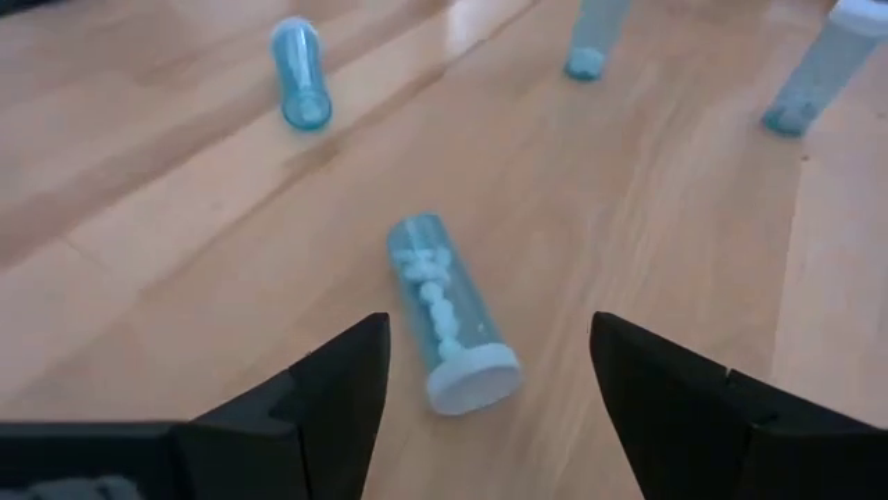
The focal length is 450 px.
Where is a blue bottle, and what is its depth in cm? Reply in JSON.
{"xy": [307, 106], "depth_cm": 20.4}
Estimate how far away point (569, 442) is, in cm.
12.8
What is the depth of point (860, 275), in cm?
17.9
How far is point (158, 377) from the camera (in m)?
0.130
